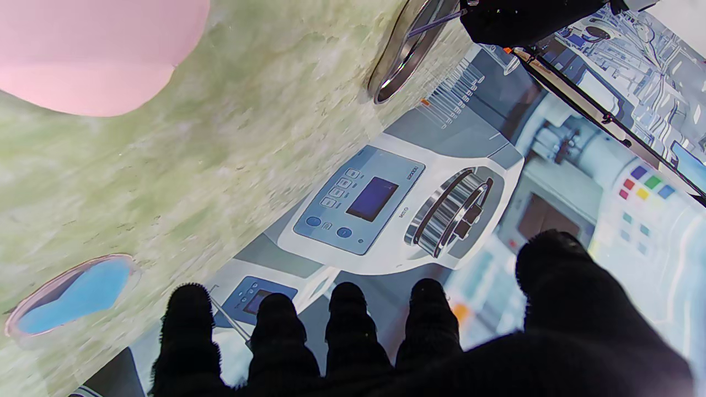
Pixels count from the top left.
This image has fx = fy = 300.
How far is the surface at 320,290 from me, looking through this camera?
That's 59.0 centimetres.
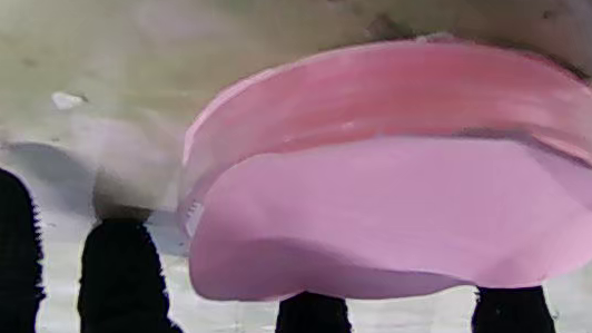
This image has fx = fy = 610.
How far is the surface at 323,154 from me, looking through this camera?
That's 9.1 centimetres.
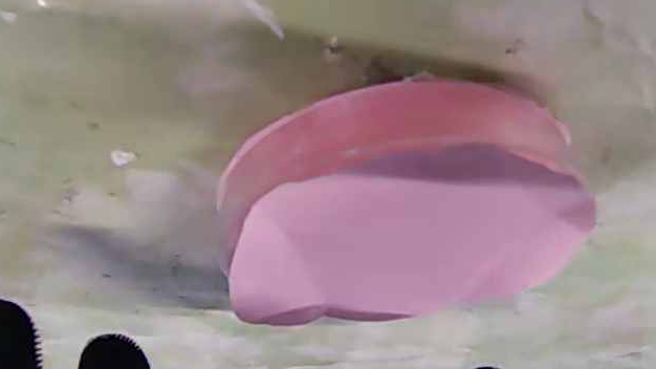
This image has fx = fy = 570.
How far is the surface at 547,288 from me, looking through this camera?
That's 21.7 centimetres.
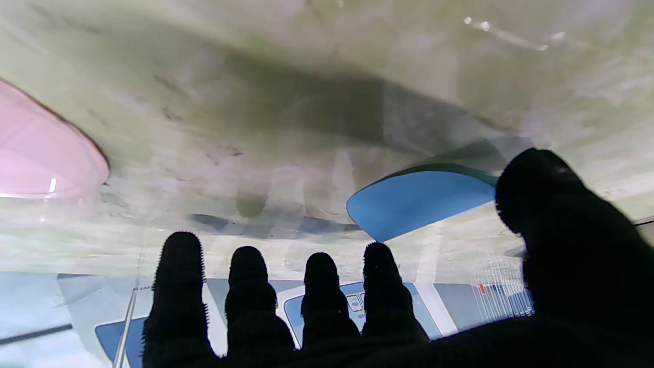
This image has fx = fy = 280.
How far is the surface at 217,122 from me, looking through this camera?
That's 7.9 centimetres.
